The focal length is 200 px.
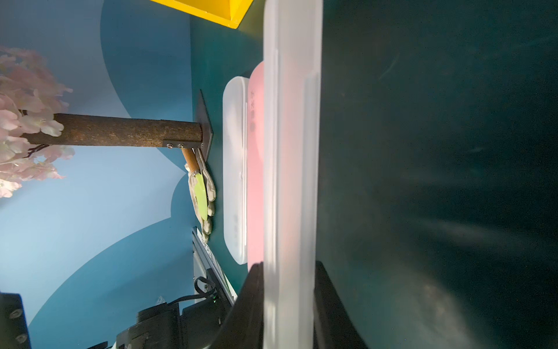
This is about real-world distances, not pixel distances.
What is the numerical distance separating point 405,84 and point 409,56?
0.012 metres

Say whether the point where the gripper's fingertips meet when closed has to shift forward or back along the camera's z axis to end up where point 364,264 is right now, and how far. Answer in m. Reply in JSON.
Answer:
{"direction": "forward", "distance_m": 0.025}

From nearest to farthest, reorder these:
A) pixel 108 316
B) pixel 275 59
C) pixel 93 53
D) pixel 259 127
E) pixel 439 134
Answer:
pixel 275 59
pixel 439 134
pixel 259 127
pixel 93 53
pixel 108 316

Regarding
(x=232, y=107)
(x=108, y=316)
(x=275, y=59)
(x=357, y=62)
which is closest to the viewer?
(x=275, y=59)

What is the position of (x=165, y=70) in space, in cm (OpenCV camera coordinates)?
(-31.9, -24.0, 54.3)

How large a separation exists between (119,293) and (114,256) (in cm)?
11.0

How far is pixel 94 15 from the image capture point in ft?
1.516

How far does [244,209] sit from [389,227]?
0.154 metres

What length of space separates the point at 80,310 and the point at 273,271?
77.8cm

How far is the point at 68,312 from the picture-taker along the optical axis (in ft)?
1.682

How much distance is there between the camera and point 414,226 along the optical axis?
0.317ft

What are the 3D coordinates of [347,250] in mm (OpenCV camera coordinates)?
(45, 54, 130)

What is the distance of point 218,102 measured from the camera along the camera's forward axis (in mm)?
343

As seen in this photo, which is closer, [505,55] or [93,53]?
[505,55]

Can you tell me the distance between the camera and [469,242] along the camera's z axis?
8.0 centimetres

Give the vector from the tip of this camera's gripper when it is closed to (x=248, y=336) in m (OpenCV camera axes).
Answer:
(-0.010, -0.002, -0.037)

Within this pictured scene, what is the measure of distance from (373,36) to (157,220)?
0.667 metres

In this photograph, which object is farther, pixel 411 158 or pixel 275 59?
pixel 411 158

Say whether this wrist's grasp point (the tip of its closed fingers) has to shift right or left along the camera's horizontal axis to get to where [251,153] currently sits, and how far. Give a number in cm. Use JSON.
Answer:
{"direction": "left", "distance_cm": 3.0}

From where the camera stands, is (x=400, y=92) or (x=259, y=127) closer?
(x=400, y=92)

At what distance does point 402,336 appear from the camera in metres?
0.103

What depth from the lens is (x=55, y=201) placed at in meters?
0.465

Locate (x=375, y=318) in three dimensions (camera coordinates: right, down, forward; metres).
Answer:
(0.056, 0.085, 0.115)

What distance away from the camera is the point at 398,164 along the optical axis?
102mm

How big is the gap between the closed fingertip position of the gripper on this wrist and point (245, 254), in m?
0.149

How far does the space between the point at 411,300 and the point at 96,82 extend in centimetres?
68.4

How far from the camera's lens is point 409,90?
0.318 feet
